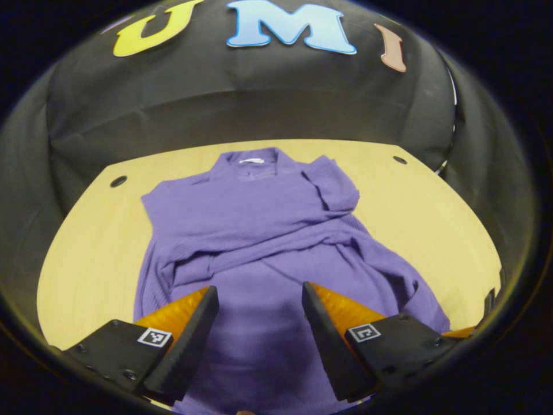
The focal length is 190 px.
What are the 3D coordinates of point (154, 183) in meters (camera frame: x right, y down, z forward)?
(-0.292, -0.069, 0.372)

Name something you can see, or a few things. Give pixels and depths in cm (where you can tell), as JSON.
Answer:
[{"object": "purple knitted garment", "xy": [262, 225], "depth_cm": 23.1}, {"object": "wooden table", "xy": [89, 259]}]

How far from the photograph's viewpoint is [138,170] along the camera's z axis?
1.374 ft

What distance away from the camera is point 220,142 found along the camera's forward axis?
53.5cm

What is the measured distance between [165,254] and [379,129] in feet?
2.506

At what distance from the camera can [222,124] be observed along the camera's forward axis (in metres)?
0.495

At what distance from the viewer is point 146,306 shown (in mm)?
142

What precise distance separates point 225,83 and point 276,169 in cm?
33.1

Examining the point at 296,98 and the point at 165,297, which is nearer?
the point at 165,297

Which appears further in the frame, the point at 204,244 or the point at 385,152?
the point at 385,152

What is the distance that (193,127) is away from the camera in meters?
0.479

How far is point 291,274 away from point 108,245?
0.315 metres

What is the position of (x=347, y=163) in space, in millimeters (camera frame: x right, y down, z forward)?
(193, -133, 456)

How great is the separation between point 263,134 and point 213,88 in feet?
0.749

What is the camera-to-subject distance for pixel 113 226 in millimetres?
252

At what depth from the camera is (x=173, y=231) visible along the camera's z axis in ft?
0.711

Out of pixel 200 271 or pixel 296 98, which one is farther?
pixel 296 98

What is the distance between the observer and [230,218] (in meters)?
0.236
